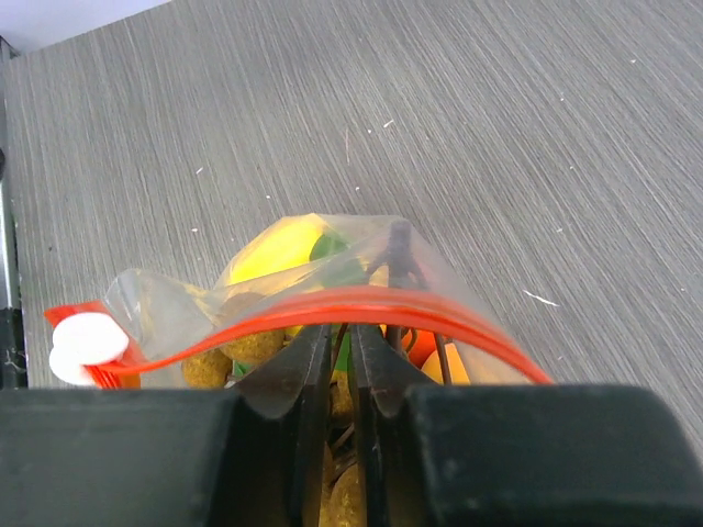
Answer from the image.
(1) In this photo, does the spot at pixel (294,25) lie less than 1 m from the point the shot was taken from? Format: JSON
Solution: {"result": true}
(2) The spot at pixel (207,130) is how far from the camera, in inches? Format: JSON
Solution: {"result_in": 15.1}
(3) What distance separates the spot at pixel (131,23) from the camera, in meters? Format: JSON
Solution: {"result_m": 0.445}
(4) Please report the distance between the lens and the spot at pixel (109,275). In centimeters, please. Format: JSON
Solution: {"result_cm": 34.5}
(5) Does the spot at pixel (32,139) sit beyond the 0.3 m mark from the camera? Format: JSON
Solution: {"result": true}
